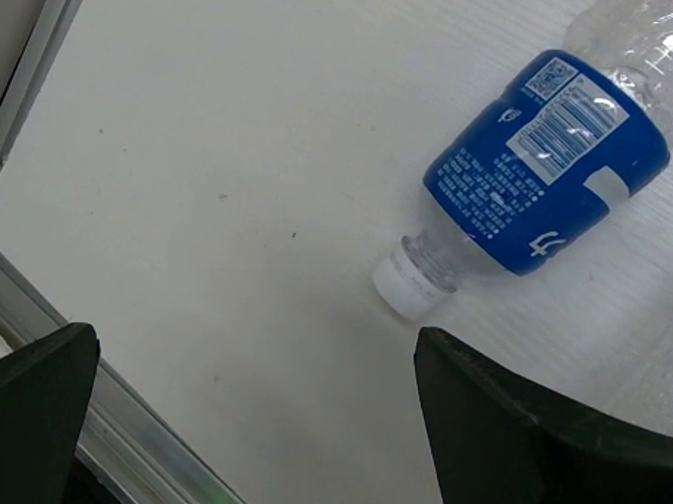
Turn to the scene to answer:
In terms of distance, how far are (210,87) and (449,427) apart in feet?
0.850

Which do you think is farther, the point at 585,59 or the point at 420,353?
the point at 585,59

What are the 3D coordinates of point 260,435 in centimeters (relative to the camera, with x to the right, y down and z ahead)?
(-4.4, 10.5, 32.2)

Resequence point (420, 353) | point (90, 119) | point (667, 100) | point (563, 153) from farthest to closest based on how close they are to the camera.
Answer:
point (90, 119)
point (667, 100)
point (563, 153)
point (420, 353)

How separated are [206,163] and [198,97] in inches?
1.51

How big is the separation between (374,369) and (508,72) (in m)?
0.156

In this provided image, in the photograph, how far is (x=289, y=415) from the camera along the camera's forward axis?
0.316 metres

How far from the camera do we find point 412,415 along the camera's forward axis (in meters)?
0.293

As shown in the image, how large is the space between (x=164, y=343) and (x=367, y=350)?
127 mm

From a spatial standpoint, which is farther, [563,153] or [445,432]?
[563,153]

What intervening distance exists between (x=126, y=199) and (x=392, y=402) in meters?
0.199

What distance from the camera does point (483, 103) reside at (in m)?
0.278

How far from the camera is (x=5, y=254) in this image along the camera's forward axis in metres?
0.380

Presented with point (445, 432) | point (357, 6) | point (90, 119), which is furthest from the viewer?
point (90, 119)

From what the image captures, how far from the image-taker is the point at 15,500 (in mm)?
99

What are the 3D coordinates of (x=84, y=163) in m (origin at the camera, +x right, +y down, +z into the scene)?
(-0.162, -0.057, 0.357)

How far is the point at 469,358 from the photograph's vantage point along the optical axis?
0.394ft

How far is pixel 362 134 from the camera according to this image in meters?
0.297

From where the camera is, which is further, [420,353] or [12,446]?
[420,353]

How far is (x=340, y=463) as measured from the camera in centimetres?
30.7

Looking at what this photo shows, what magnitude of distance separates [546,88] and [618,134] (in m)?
0.029

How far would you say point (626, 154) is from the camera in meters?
0.208

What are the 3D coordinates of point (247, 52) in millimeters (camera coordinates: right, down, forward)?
(-50, -110, 317)
